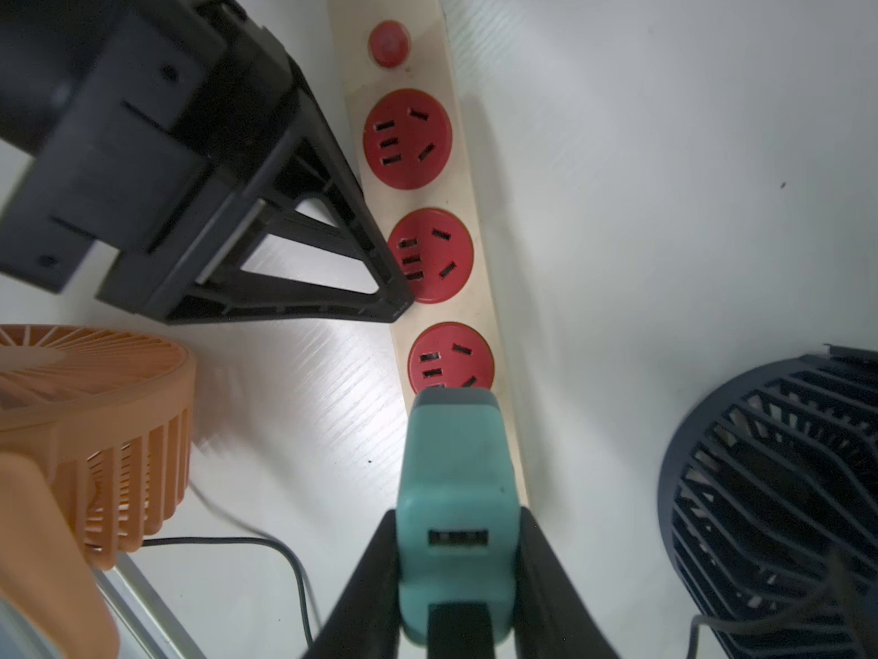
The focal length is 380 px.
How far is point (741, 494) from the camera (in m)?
0.146
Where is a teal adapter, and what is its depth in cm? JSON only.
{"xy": [456, 509], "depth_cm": 7.6}
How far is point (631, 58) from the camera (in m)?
0.168
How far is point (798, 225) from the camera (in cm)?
16.6
